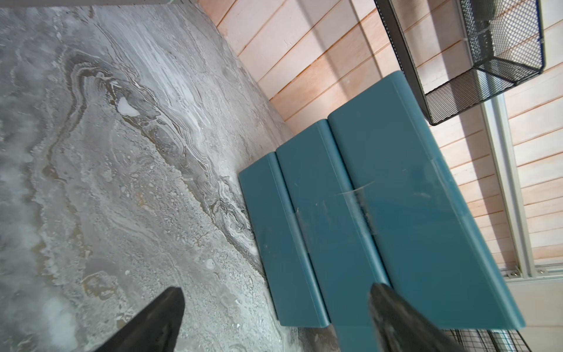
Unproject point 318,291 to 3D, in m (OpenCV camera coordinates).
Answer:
(0.045, 0.115, 0.217)

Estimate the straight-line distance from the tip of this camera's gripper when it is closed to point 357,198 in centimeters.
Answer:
12.3

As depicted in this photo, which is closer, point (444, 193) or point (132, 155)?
point (444, 193)

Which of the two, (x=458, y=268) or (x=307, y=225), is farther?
(x=307, y=225)

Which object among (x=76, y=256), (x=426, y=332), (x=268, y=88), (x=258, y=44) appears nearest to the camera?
(x=426, y=332)

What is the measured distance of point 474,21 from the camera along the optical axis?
32.6cm

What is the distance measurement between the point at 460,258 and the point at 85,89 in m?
0.347

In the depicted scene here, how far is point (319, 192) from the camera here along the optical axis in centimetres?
20.6

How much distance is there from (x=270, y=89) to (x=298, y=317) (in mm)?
452

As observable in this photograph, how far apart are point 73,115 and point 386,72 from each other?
20.41 inches

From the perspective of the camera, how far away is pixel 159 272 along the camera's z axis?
178 mm

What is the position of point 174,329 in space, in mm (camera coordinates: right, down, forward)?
(-46, 63, 88)

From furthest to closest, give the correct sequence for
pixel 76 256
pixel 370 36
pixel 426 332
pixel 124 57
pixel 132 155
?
pixel 370 36
pixel 124 57
pixel 132 155
pixel 76 256
pixel 426 332

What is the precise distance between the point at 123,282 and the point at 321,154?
202 mm

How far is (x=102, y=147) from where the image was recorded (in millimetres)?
179

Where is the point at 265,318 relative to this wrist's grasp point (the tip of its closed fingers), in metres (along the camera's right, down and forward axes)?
(-0.014, 0.110, 0.150)

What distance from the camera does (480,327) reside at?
144mm

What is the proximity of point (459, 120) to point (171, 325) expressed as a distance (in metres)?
0.627

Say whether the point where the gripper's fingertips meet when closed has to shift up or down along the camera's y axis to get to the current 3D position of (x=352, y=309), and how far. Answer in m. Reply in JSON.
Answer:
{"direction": "down", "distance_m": 0.070}

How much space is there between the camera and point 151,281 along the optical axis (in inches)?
6.75

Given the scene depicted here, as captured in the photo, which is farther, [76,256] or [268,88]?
[268,88]

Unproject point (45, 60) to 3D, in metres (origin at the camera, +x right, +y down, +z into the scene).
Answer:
(-0.199, -0.097, 0.170)

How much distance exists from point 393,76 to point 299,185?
0.418 feet

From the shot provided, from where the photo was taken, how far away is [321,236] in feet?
0.682

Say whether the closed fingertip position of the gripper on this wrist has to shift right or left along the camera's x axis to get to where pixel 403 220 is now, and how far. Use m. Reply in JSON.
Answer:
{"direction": "right", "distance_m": 0.106}

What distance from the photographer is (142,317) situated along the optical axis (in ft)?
0.235

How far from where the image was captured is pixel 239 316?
8.66 inches
